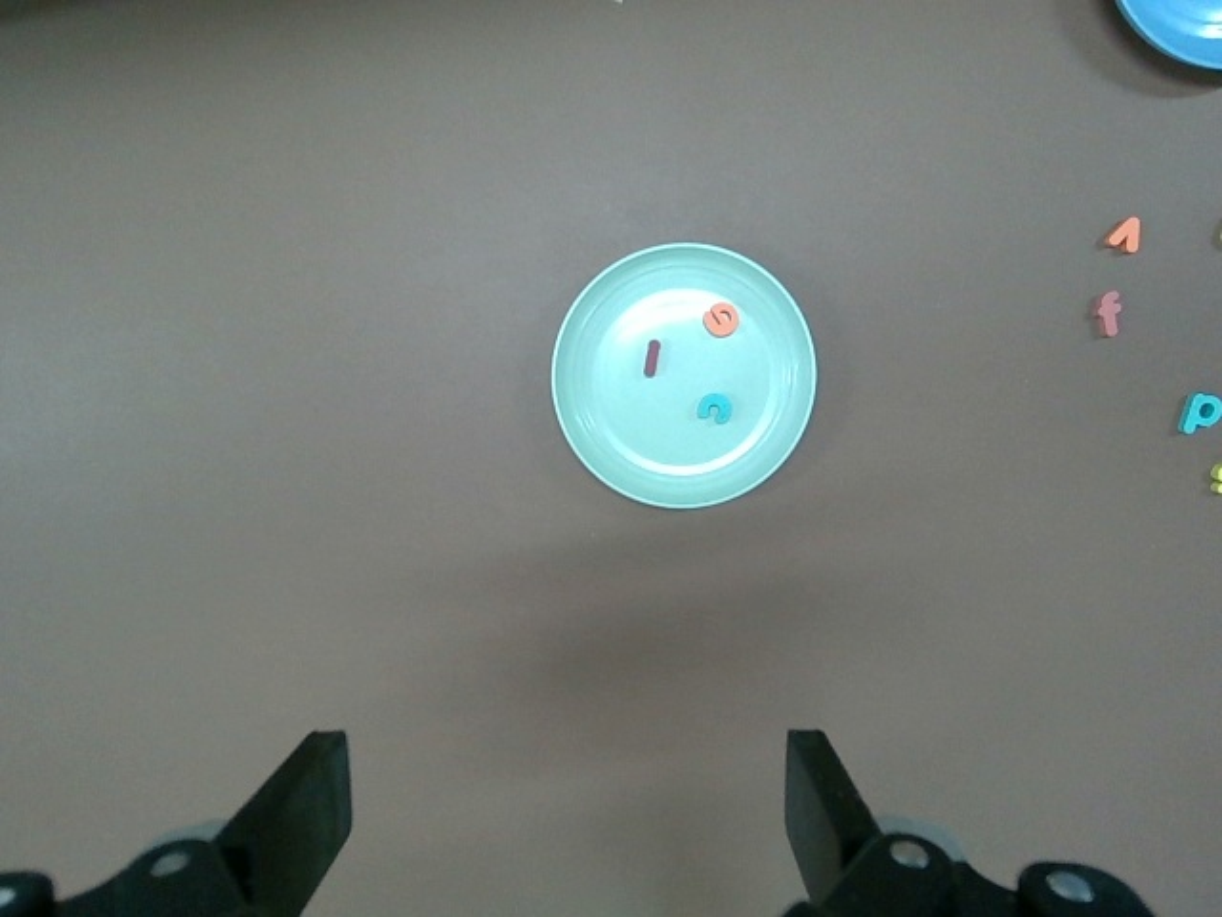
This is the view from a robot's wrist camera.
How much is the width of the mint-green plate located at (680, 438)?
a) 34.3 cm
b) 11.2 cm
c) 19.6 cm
c)
